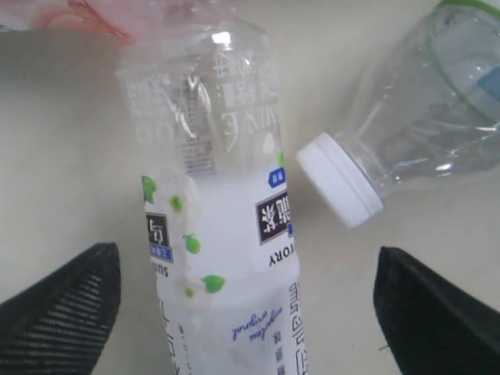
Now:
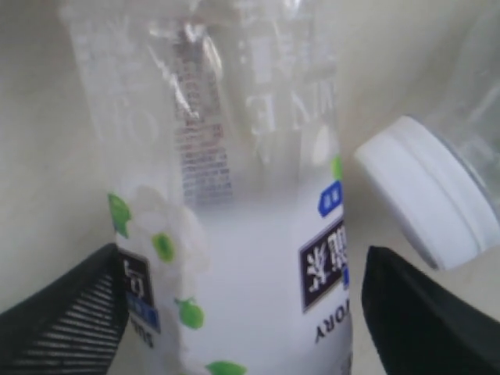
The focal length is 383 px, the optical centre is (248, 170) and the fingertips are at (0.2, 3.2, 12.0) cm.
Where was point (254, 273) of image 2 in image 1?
[229, 217]
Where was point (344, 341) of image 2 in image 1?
[290, 269]
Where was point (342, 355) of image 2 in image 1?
[289, 279]
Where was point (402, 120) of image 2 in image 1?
[321, 135]
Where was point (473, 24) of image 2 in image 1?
[364, 72]
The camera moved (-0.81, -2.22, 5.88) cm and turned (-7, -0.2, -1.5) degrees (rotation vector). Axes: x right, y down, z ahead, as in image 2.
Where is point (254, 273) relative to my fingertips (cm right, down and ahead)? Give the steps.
Same point in image 1: (229, 217)
Lens distortion: small
Without the rotation = (229, 217) rotated by (7, 0.2, 1.5) degrees = (230, 169)
Shift in y = 169 - 273 = -104 px
Pixels from centre = 169 - 170 = -1 px
Depth = (focal length * move down - pixels from centre * move ahead) / shift = (383 * (-2.22) - (-1) * 5.88) / (-104) = (-850.26 - (-5.88)) / (-104) = -844.38 / (-104) = 8.1 cm
Right of the camera = (x - centre x) * depth / focal length = (254 - 248) * 8.1 / 383 = 0.1 cm
Down from the camera = (y - centre y) * depth / focal length = (273 - 170) * 8.1 / 383 = 2.2 cm
From the fingertips = (right, down, depth) - fingertips = (0.1, 2.2, 8.1) - (0.2, 3.2, 12.0) = (-0.1, -1.0, -3.9) cm
Would closing now pinch that exact spot? no
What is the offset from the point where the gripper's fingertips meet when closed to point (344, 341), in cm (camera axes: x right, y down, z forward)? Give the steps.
Same point in image 1: (290, 269)
Lens distortion: small
Without the rotation = (290, 269) rotated by (7, 0.2, 1.5) degrees = (288, 221)
Shift in y = 221 - 341 = -120 px
Pixels from centre = 221 - 170 = 51 px
Depth = (focal length * move down - pixels from centre * move ahead) / shift = (383 * (-2.22) - 51 * 5.88) / (-120) = (-850.26 - 299.88) / (-120) = -1150.14 / (-120) = 9.6 cm
Right of the camera = (x - centre x) * depth / focal length = (344 - 248) * 9.6 / 383 = 2.4 cm
Down from the camera = (y - centre y) * depth / focal length = (341 - 170) * 9.6 / 383 = 4.3 cm
From the fingertips = (right, down, depth) - fingertips = (2.4, 4.3, 9.6) - (0.2, 3.2, 12.0) = (2.2, 1.1, -2.4) cm
Would closing now pinch that exact spot? maybe
